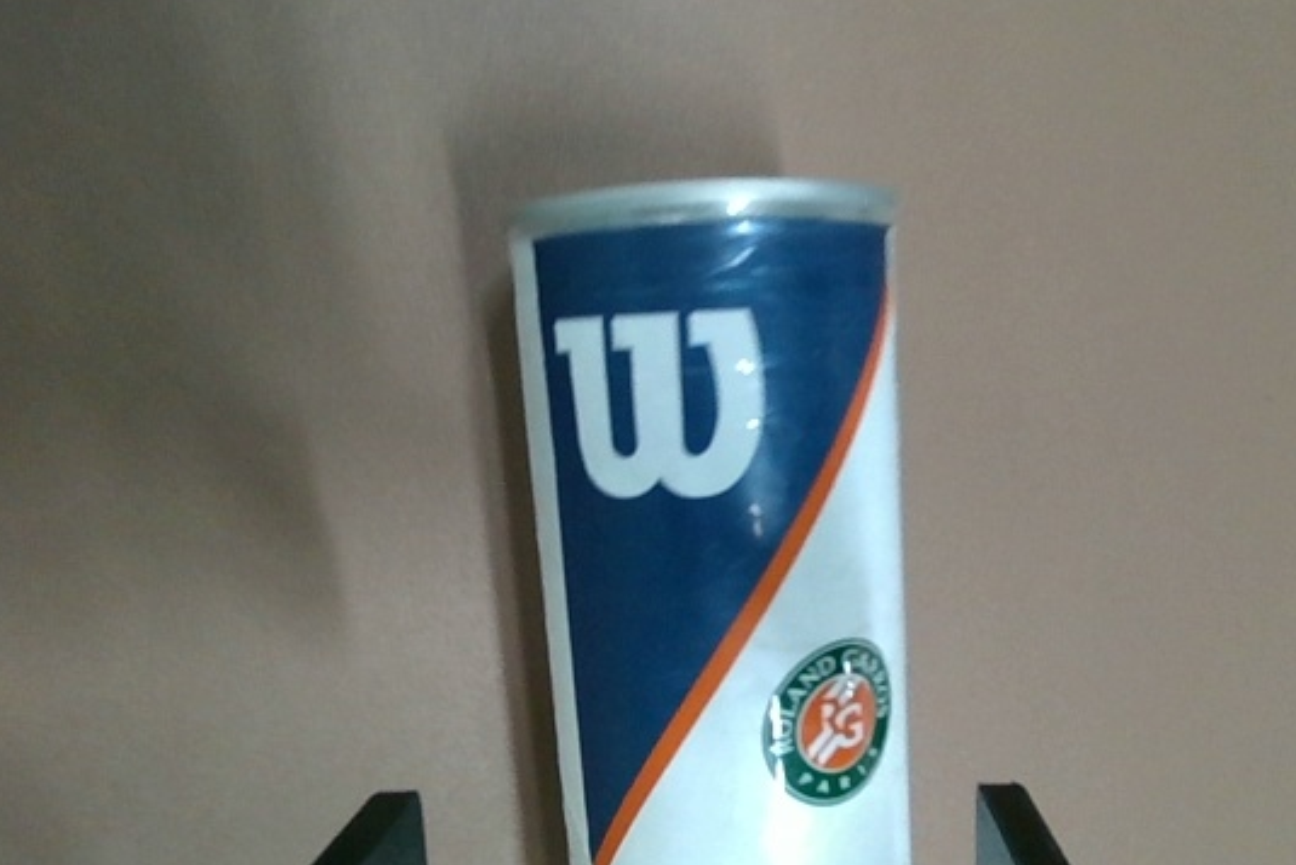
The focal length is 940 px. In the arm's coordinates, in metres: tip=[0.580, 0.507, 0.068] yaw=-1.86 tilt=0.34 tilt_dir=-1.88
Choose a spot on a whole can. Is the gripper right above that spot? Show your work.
Whole can: at (706, 318)
Going straight down, the gripper lands at: (702, 803)
Error right in the picture ≈ 0.001 m
Error up in the picture ≈ 0.084 m
Picture right, in the arm's axes = (cos(yaw), sin(yaw)) = (cos(-1.86), sin(-1.86)) = (-0.285, -0.958)
Picture up, in the arm's axes = (-sin(yaw), cos(yaw)) = (0.958, -0.285)
Move = error right × picture right + error up × picture up = 0.001 × (-0.285, -0.958) + 0.084 × (0.958, -0.285) = (0.080, -0.025) m
New position = tip + move = (0.580, 0.507) + (0.080, -0.025) = (0.660, 0.482) m
Distance to move = √(0.080² + (-0.025)²) = 0.084 m
Lined up (within 0.02 m)? 0.084 ≥ 0.02, so no
